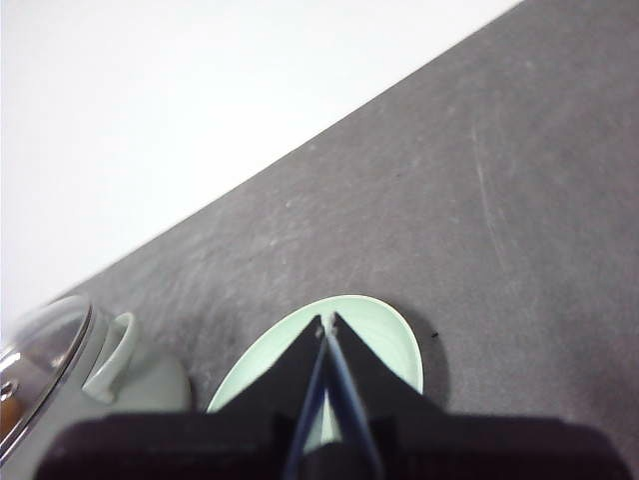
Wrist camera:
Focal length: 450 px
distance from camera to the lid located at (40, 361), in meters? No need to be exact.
about 0.46 m

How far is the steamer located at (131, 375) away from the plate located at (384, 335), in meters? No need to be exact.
about 0.20 m

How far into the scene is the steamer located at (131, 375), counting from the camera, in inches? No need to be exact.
about 14 in

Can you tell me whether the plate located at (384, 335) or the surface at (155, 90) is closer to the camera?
the plate located at (384, 335)

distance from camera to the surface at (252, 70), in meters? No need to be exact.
about 0.74 m

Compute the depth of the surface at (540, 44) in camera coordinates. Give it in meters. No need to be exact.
about 0.55 m

